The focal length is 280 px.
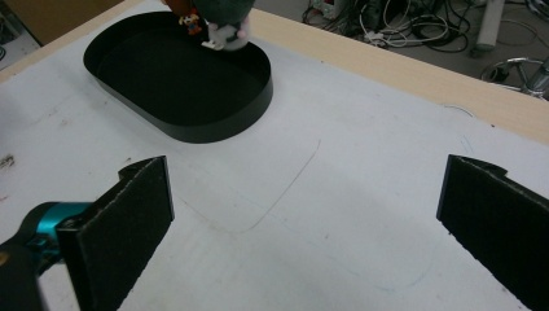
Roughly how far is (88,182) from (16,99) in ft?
0.748

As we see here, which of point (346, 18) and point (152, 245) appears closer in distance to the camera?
point (152, 245)

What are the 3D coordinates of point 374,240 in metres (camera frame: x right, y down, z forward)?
(0.082, 0.070, 0.229)

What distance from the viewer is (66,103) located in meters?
0.382

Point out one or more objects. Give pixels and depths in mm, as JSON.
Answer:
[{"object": "tray", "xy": [214, 127], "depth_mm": 289}, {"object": "grey toy", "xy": [223, 30], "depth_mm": 307}]

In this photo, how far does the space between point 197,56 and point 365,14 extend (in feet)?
4.267

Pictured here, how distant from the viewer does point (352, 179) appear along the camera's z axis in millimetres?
263

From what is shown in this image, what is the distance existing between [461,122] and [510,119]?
6.0cm

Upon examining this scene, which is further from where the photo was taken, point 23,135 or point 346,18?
point 346,18

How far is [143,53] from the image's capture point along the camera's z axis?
423 mm

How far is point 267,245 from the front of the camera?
23.7 cm

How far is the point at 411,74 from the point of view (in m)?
0.362

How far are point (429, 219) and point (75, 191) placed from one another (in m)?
0.345

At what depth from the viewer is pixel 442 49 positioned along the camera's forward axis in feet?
4.306

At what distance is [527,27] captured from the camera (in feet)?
4.386

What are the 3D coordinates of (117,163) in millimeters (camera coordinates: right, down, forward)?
(-173, 10, 308)

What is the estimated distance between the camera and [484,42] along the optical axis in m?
1.253

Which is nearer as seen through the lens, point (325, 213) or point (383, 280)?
point (383, 280)
